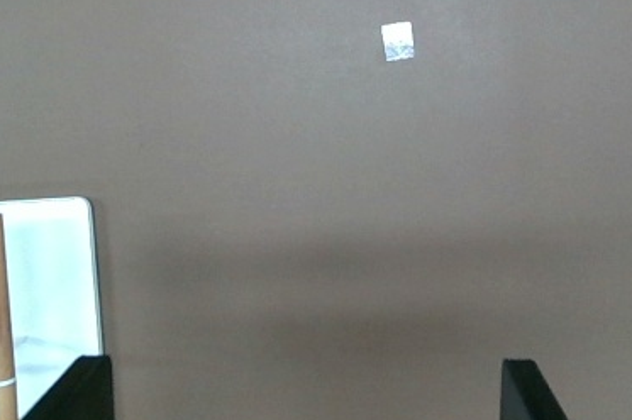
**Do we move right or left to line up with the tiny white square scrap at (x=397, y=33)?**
Right

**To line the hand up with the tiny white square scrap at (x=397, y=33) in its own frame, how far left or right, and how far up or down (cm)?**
Right: 4.9 cm, up: 10.4 cm

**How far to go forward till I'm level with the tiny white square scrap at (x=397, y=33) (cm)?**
Approx. 40.1 cm

